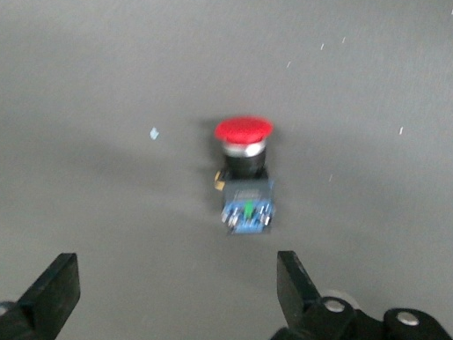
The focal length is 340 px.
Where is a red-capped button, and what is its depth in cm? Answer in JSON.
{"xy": [239, 130], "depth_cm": 22.5}
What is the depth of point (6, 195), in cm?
28.4
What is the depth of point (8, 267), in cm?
30.4
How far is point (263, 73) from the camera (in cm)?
24.0
